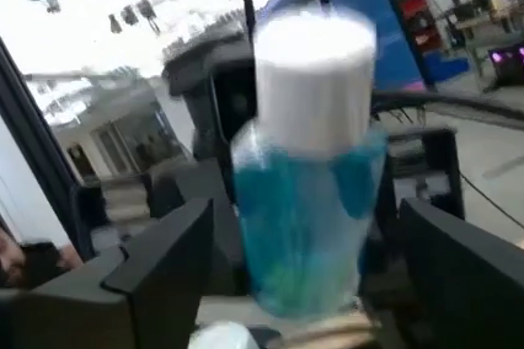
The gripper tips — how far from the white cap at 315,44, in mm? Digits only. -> 53
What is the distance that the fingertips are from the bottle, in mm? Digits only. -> 37
